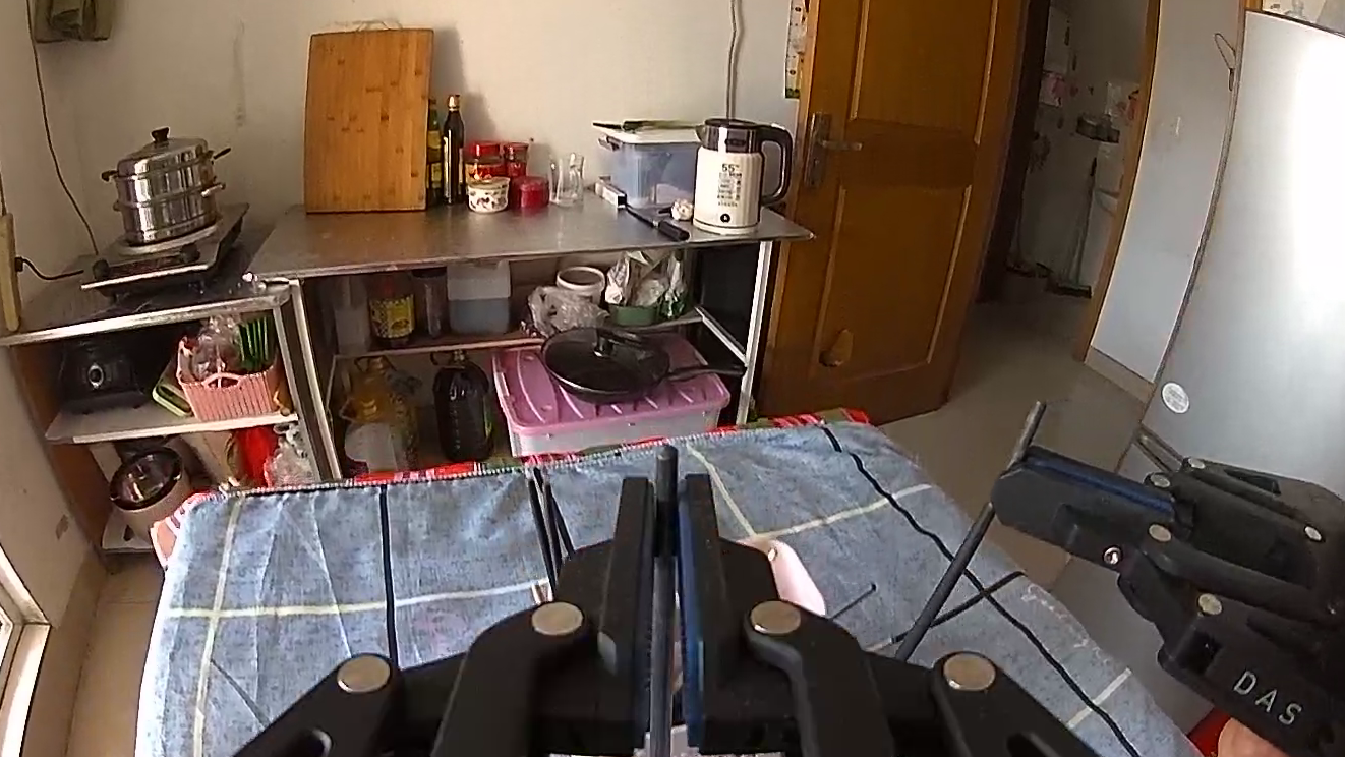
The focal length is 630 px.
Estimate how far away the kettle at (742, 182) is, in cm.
136.4
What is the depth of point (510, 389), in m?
1.465
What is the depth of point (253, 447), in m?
1.283
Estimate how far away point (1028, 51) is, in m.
2.636
